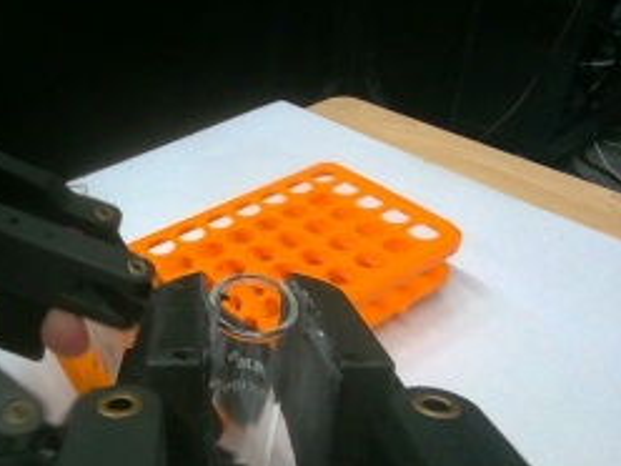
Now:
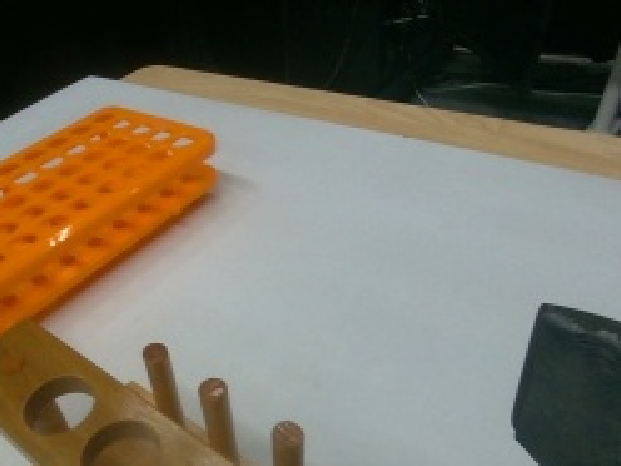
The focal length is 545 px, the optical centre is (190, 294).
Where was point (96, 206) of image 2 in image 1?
hidden
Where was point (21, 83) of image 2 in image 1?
[181, 76]
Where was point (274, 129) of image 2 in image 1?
[504, 215]
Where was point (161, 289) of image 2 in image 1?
hidden
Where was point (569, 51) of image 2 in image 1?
out of view
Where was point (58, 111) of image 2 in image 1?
[249, 139]
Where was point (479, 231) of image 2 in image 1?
out of view
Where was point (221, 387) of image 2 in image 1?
out of view
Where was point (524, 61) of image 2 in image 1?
out of view
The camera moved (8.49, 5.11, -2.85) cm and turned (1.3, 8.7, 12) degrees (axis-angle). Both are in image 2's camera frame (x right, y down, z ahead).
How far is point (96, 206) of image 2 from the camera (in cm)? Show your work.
Same point in image 1: hidden, so can't triangulate
Estimated depth ≈ 32.9 cm
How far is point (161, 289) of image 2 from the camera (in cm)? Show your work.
Same point in image 1: hidden, so can't triangulate
Estimated depth ≈ 33.4 cm
